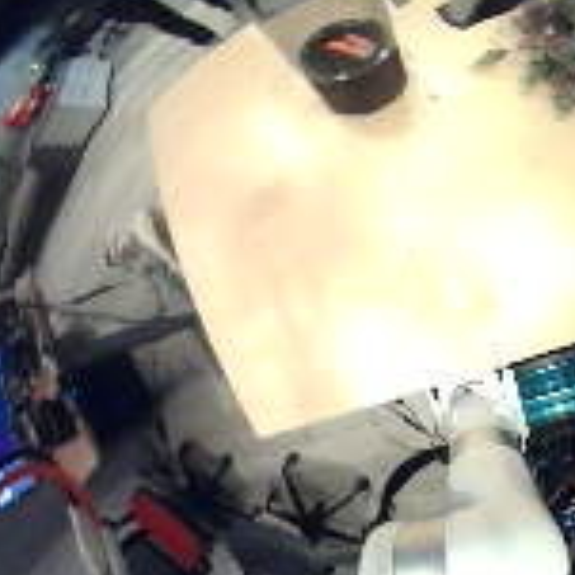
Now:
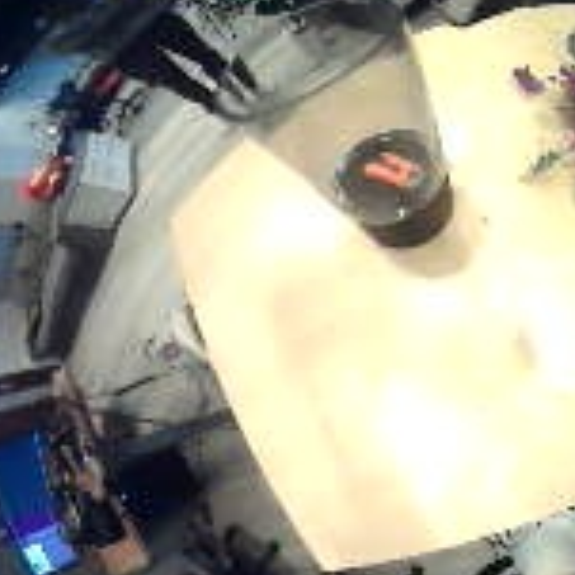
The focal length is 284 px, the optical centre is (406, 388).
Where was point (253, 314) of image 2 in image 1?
[214, 178]
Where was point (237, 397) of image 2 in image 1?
[190, 259]
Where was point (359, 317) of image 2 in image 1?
[310, 174]
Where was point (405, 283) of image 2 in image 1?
[355, 144]
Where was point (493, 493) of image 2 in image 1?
[421, 346]
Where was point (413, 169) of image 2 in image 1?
[365, 44]
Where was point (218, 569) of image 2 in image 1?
[173, 487]
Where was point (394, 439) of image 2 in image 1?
[330, 288]
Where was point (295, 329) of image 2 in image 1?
[250, 187]
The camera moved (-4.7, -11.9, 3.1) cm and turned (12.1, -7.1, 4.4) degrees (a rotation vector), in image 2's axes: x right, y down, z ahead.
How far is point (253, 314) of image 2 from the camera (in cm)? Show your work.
Same point in image 1: (214, 178)
Lens distortion: too large to triangulate
Depth by eye ≈ 39.7 cm
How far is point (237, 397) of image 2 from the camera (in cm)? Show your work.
Same point in image 1: (190, 259)
Lens distortion: too large to triangulate
Depth by eye ≈ 43.0 cm
